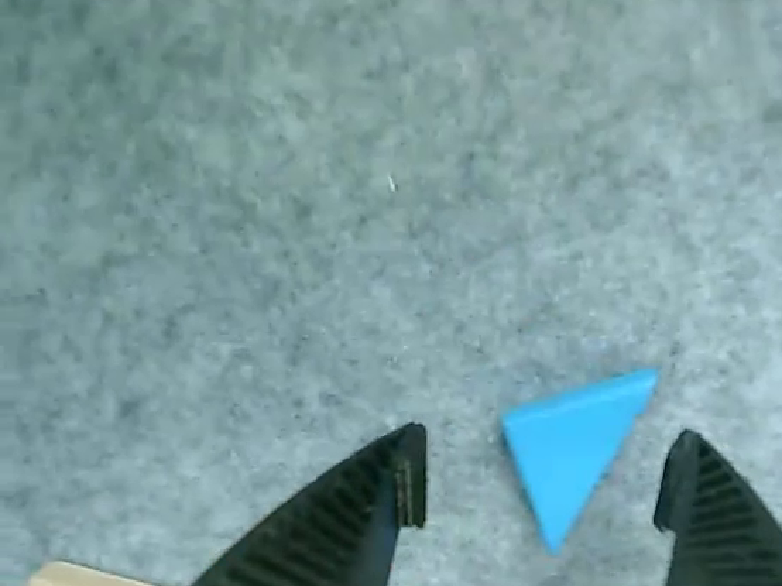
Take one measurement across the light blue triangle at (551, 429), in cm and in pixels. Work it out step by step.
Actual span ~ 2.3 cm
Opposite edges: (517, 408), (609, 464)
Span in the image = sqrt((609 - 517)**2 + (464 - 408)**2) = 108 px
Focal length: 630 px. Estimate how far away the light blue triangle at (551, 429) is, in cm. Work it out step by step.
Distance from the camera = focal length * actual span / span in the image = 630 * 2.3 / 108 = 13.4 cm
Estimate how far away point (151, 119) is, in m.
0.141
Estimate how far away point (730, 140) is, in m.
0.130
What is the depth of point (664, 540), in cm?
14.7
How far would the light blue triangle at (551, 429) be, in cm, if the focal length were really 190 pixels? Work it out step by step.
Distance from the camera = focal length * actual span / span in the image = 190 * 2.3 / 108 = 4.0 cm
